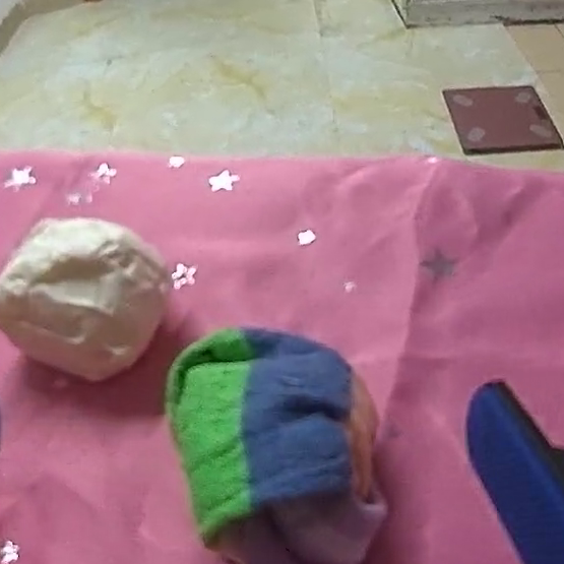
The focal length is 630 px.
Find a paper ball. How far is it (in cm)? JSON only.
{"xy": [81, 294], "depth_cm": 17.4}
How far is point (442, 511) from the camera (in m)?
0.14
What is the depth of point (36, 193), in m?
0.26
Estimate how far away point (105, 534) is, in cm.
14.9
